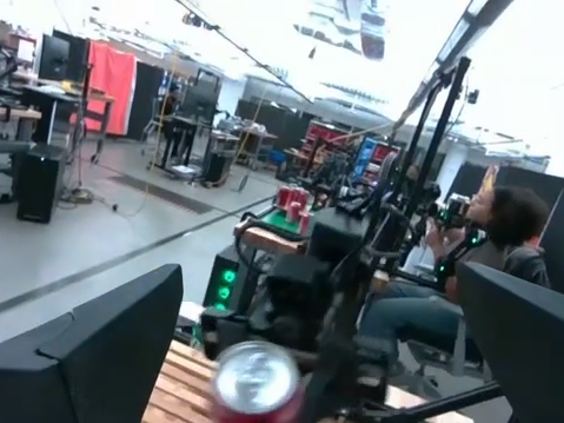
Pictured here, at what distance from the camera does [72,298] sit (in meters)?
2.366

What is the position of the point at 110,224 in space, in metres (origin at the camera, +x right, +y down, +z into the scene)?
(-1.629, 0.124, 3.631)

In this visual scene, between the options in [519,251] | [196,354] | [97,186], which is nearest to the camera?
[196,354]

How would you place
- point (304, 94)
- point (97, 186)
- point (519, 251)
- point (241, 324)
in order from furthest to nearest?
point (304, 94), point (97, 186), point (519, 251), point (241, 324)

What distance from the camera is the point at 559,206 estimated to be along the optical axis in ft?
11.835

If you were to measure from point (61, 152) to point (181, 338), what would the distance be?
124.10 inches

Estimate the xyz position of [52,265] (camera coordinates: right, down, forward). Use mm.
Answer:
(-1597, 377, 2659)

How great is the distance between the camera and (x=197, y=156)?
232.53 inches

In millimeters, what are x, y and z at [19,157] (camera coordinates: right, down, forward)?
(-2223, -458, 3242)

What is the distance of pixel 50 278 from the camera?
8.221 feet

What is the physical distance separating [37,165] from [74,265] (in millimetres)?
1019

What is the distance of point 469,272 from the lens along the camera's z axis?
0.100m

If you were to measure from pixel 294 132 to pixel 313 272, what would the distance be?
17.814ft

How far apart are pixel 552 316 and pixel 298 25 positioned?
5.773m

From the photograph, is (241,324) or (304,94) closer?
(241,324)

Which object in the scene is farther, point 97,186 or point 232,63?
point 232,63

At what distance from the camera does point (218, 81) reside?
562.7 centimetres

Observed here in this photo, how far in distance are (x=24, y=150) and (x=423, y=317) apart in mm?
3342

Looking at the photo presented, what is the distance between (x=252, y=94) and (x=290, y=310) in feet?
18.265

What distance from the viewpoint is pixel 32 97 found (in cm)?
363.8

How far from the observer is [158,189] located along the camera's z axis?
5.219 metres

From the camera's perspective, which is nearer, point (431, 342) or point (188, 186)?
point (431, 342)

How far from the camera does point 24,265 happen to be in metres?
2.562
